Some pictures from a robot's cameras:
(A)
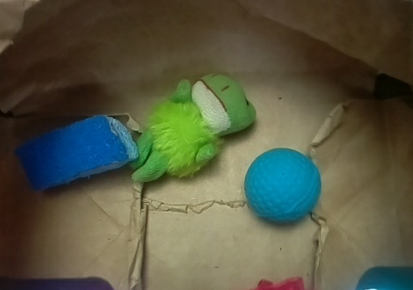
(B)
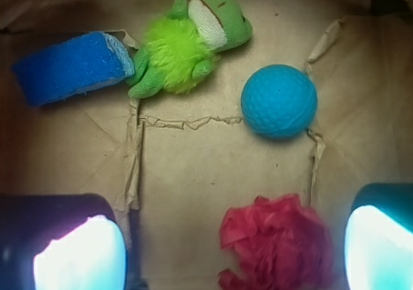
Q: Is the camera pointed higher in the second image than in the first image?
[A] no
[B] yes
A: A
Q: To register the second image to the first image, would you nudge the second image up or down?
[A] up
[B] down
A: B
